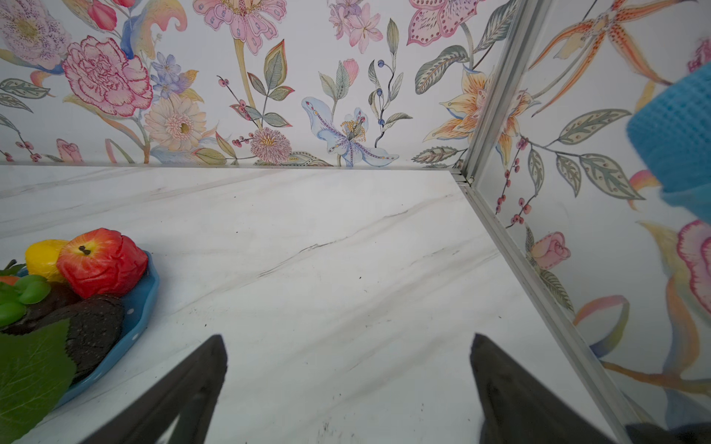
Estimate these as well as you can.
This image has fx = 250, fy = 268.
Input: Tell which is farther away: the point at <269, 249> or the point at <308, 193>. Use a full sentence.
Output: Of the point at <269, 249> and the point at <308, 193>, the one sitting further away is the point at <308, 193>.
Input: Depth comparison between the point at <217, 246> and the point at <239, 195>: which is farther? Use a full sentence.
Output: Of the two, the point at <217, 246> and the point at <239, 195>, the farther is the point at <239, 195>.
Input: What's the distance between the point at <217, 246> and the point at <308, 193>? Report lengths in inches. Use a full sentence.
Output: The estimated distance from the point at <308, 193> to the point at <217, 246> is 7 in.
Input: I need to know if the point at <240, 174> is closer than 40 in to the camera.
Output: Yes
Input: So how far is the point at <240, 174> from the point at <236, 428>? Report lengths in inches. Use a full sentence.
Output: A string stretched from the point at <240, 174> to the point at <236, 428> would measure 16 in.
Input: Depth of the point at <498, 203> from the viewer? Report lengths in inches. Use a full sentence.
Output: From where the picture was taken, the point at <498, 203> is about 21 in away.
